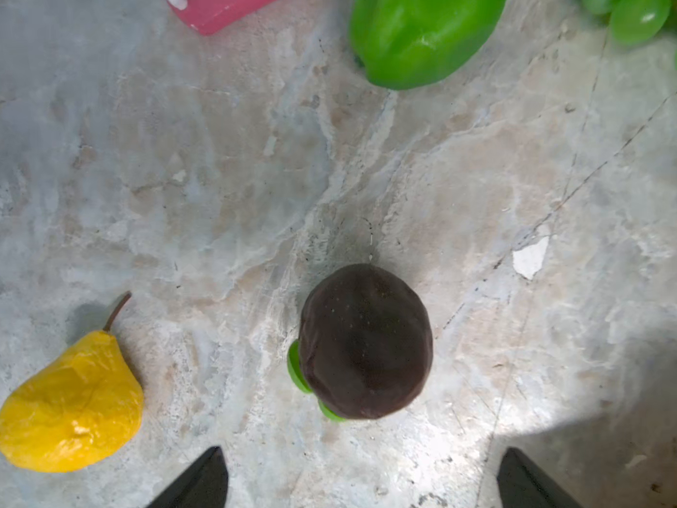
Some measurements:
> If the image were rotated 180 degrees, which side of the crinkled yellow pear would the round dark-brown fruit seen at (365, 341) be on, left or right?
left
> Suppose the robot is aiming for the round dark-brown fruit seen at (365, 341) but is positioned above the crinkled yellow pear by mistake. To fix this, should it move left or right?
right
